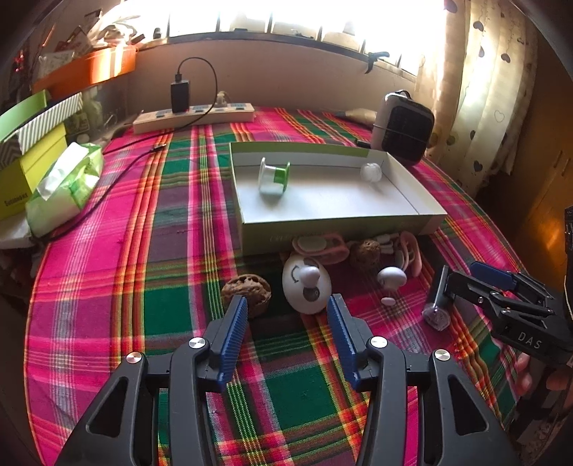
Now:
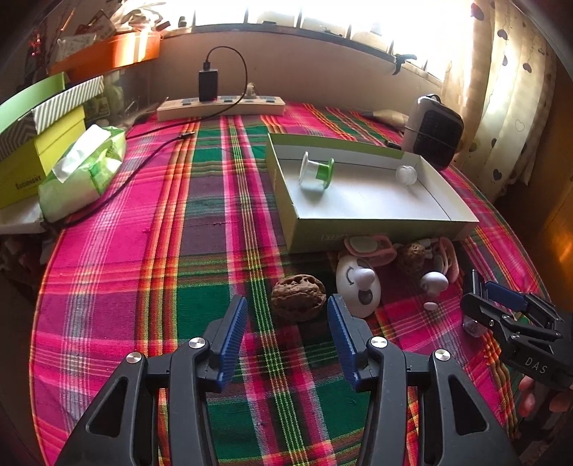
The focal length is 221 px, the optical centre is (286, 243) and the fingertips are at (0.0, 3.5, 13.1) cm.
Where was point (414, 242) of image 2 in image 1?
[369, 239]
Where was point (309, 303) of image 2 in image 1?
[253, 300]
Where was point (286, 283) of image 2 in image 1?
[232, 283]
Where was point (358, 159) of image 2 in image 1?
[322, 160]
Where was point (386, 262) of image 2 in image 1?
[339, 260]
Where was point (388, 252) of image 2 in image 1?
[339, 250]
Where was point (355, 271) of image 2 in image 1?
[301, 269]
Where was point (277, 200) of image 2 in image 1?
[235, 206]
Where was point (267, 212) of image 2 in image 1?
[226, 218]
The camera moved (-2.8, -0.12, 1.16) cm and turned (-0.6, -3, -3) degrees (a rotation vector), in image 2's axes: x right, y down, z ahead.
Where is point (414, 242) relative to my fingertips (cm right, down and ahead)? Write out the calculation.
In image 1: (369, 239)
Lens distortion: too large to triangulate
Estimated depth ≈ 15.9 cm
Right of the camera ≈ 10.4 cm
Down from the camera ≈ -0.1 cm
From the fingertips = (right, down, depth) - fingertips = (10.4, -0.1, 15.9) - (0.0, 3.5, 13.1) = (10.4, -3.6, 2.8) cm
Between the fingers? no
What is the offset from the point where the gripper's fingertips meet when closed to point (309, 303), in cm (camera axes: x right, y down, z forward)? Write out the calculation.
In image 1: (253, 300)
Lens distortion: small
Without the rotation = (253, 300) rotated by (0.6, 3, 3) degrees = (262, 296)
Disparity in x = 262 - 309 = -47 px
Pixels from centre = 262 - 286 = -24 px
Depth = (focal length * move right - pixels from centre * move ahead) / disparity = (221 * (-2.8) - (-24) * 1.16) / (-47) = (-618.8 - (-27.84)) / (-47) = -590.96 / (-47) = 12.6 cm
Right of the camera = (x - centre x) * depth / focal length = (309 - 286) * 12.6 / 221 = 1.3 cm
Down from the camera = (y - centre y) * depth / focal length = (303 - 243) * 12.6 / 221 = 3.4 cm
From the fingertips = (right, down, depth) - fingertips = (1.3, 3.4, 12.6) - (0.0, 3.5, 13.1) = (1.3, -0.1, -0.5) cm
Between the fingers? yes
